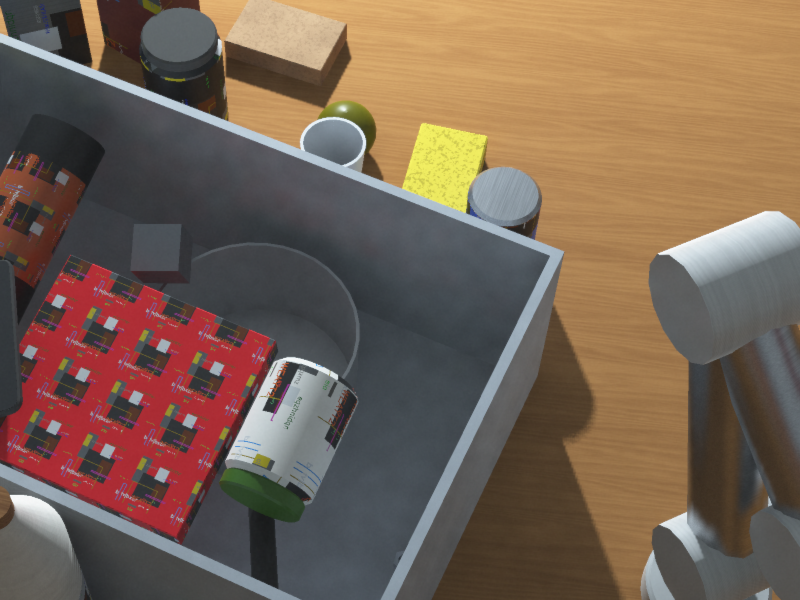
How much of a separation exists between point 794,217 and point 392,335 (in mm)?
464

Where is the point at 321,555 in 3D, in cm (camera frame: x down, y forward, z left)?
(23.8, 141.8, 7.3)

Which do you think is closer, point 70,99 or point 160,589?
point 160,589

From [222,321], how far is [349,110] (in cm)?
35.8

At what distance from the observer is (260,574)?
1.254 m

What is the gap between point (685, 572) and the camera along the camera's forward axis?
4.262 ft

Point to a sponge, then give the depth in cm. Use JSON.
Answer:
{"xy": [445, 165], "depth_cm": 162.3}

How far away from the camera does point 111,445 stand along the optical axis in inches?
52.05

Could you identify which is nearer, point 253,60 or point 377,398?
point 377,398

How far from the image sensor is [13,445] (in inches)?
52.07

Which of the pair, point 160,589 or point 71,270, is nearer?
point 160,589

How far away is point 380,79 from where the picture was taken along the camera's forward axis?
5.701 feet

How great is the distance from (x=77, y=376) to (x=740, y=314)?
0.589 metres

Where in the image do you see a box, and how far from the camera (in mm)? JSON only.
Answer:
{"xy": [286, 40], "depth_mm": 1729}

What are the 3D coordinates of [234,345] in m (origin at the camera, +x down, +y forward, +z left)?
(0.040, 1.356, 0.147)

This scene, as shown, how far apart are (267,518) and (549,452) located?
1.066 feet

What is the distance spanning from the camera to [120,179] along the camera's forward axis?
1566 mm

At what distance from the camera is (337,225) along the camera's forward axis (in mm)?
1457

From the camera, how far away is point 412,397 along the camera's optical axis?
1.512 m
